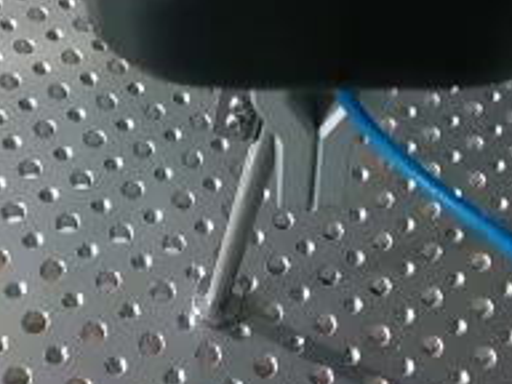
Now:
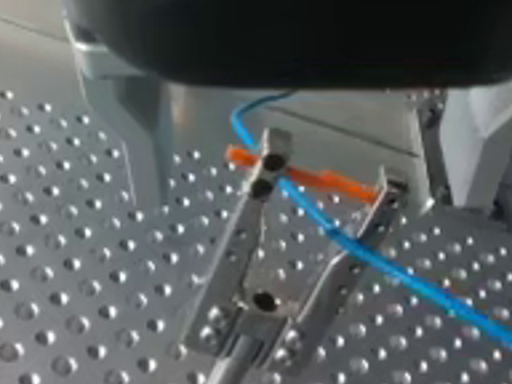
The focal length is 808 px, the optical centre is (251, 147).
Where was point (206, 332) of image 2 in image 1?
[230, 125]
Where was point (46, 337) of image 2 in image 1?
[125, 126]
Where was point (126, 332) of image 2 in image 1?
[199, 117]
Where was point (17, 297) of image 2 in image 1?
[95, 91]
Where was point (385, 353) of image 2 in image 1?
[458, 121]
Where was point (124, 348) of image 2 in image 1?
[197, 132]
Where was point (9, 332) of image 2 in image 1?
[90, 123]
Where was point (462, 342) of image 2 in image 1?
out of view
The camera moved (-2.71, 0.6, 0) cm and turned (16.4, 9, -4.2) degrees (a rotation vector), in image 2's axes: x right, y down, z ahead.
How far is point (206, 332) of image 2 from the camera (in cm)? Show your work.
Same point in image 1: (230, 125)
Lens distortion: small
Without the rotation = (230, 125) rotated by (-16.4, -9, 4.2) degrees = (91, 357)
Shift in x = 91 − 206 = -115 px
Pixels from centre = 91 − 251 = -160 px
Depth = (focal length × move right − pixels from centre × move ahead) / shift = (808 × (-2.71) − (-160) × 0) / (-115) = (-2189.68 − 0) / (-115) = -2189.68 / (-115) = 19.0 cm
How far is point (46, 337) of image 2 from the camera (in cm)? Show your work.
Same point in image 1: (125, 126)
Lens distortion: small
Without the rotation = (125, 126) rotated by (-16.4, -9, 4.2) degrees = (-24, 351)
Shift in x = -24 − 46 = -70 px
Pixels from centre = -24 − 251 = -275 px
Depth = (focal length × move right − pixels from centre × move ahead) / shift = (808 × (-2.71) − (-275) × 0) / (-70) = (-2189.68 − 0) / (-70) = -2189.68 / (-70) = 31.3 cm
